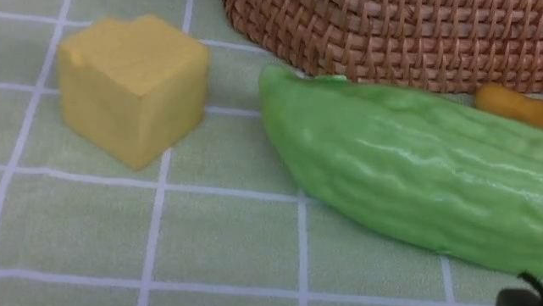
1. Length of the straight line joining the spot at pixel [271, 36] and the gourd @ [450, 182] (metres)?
That's roughly 0.108 m.
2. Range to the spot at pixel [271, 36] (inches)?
Close to 11.9 in.
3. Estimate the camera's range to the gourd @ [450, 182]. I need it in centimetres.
Depth: 22.8 cm.
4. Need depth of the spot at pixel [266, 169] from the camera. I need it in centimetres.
That's 26.9 cm.
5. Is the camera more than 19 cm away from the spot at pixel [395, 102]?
Yes
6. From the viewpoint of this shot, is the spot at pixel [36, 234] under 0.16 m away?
No
